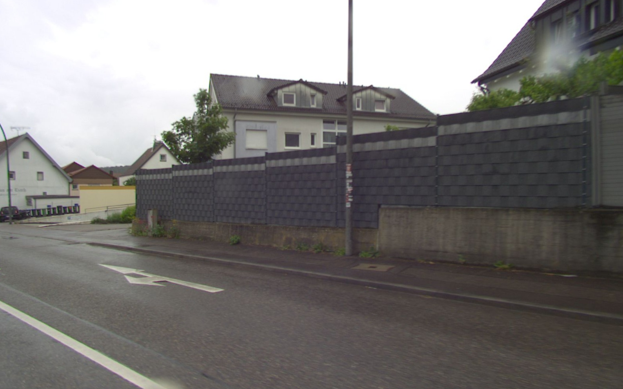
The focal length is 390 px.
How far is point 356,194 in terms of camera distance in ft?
30.9

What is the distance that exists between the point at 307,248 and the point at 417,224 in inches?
119

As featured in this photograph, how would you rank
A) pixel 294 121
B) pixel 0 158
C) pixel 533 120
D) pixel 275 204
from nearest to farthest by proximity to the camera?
pixel 533 120
pixel 275 204
pixel 294 121
pixel 0 158

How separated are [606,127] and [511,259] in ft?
8.33

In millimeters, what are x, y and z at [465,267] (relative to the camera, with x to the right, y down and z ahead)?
(2964, 1381, 7766)

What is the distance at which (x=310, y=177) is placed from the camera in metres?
10.3

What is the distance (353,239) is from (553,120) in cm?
449

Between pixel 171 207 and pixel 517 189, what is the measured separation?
1160 cm

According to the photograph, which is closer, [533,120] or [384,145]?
[533,120]

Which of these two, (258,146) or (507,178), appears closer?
(507,178)

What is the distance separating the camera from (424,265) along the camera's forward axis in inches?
320

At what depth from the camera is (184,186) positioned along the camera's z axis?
14.0 metres

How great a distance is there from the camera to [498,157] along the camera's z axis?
7.49 meters

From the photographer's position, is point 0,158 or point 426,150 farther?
point 0,158

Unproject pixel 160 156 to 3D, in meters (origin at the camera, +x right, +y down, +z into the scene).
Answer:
(-24.66, -6.06, 62.40)

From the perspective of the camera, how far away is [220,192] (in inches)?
500

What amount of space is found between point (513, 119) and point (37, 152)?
185ft

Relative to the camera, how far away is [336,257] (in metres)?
9.30

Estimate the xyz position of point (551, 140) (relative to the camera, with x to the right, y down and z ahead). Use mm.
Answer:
(4091, -901, 6975)

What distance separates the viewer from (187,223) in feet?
45.5

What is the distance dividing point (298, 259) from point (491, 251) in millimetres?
4309

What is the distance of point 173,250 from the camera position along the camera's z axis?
11.6m

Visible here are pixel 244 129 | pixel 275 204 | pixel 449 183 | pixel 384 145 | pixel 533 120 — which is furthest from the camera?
pixel 244 129
